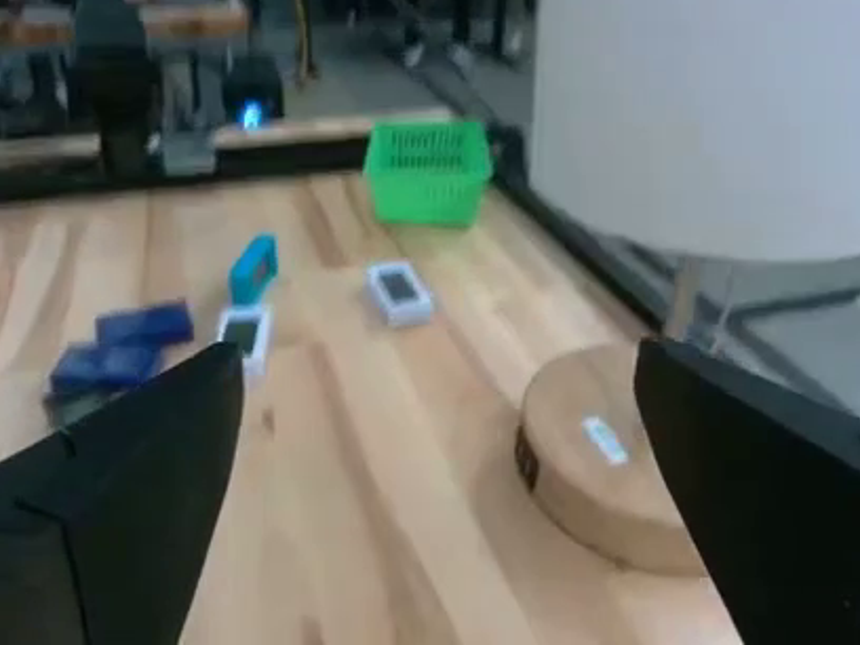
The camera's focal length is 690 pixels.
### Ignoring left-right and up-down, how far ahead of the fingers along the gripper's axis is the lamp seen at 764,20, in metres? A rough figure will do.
Approx. 0.12 metres.

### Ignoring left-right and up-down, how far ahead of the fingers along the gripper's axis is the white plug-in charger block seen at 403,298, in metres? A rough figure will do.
Approx. 0.37 metres.

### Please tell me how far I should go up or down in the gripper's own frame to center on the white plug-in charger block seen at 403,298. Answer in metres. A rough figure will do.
It's 0.14 metres down.

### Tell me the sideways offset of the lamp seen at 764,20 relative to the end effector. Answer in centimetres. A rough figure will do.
Probably 10 centimetres right.

